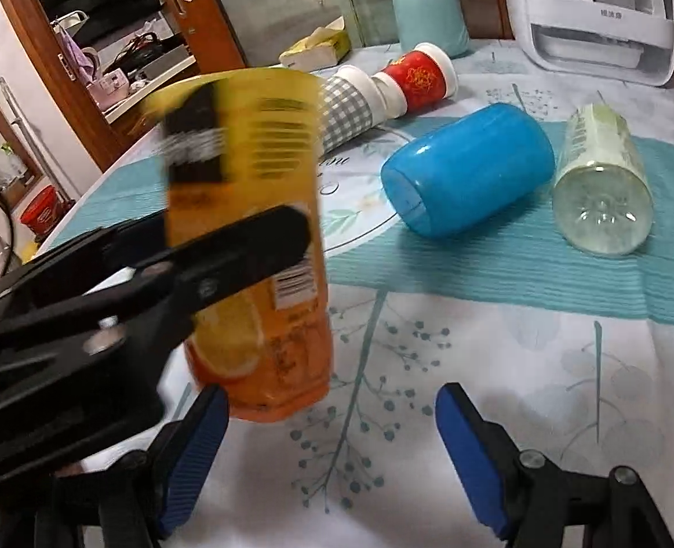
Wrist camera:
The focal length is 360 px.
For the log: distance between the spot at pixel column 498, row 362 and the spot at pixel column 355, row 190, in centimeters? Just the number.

18.0

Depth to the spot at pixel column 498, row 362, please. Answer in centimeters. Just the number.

16.1

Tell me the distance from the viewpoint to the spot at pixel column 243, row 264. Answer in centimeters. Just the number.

9.5

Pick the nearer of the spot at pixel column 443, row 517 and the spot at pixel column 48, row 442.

spot at pixel column 48, row 442

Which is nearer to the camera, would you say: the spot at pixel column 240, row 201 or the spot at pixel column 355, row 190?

spot at pixel column 240, row 201

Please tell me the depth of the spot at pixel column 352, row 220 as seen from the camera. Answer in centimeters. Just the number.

26.3

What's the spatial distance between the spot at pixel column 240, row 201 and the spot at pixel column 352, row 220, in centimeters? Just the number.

16.5

